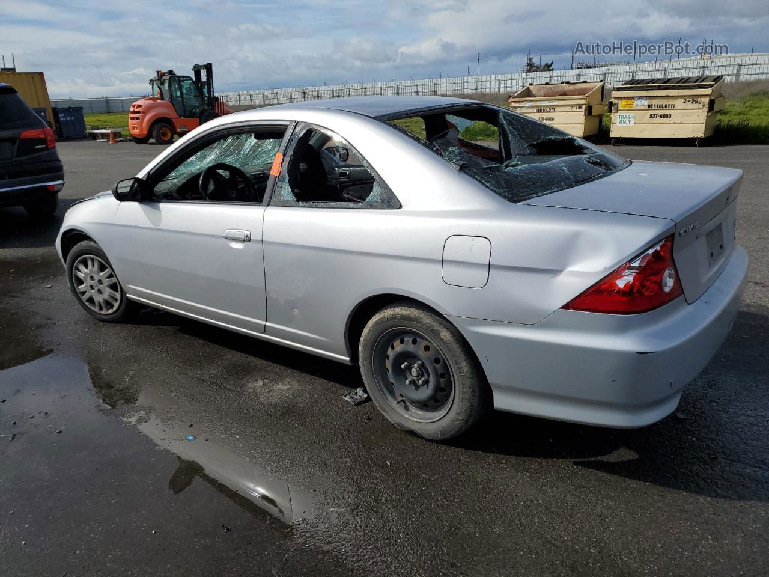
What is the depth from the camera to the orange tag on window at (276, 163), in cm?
347.1
